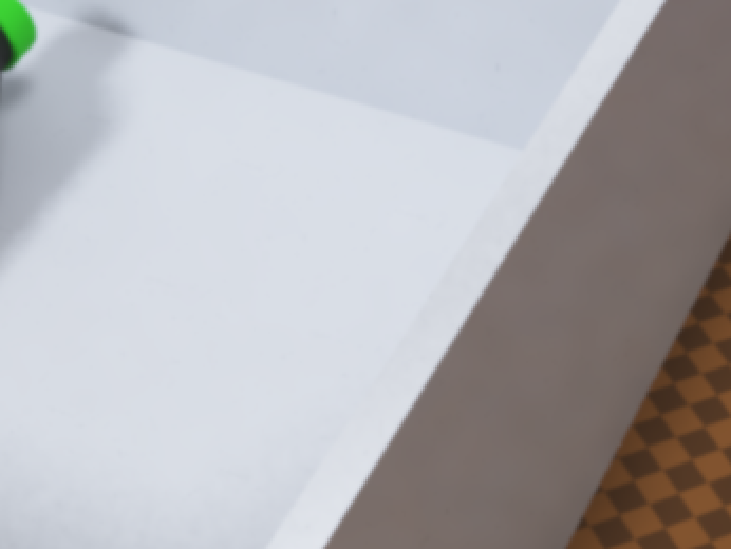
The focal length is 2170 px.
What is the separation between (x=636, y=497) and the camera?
68.6 centimetres

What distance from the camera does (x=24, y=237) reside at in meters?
0.776

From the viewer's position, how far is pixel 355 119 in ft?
2.674

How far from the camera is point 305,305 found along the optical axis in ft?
2.451

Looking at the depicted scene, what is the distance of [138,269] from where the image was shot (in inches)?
30.02

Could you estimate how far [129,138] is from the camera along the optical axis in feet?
2.665

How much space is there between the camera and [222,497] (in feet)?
2.258
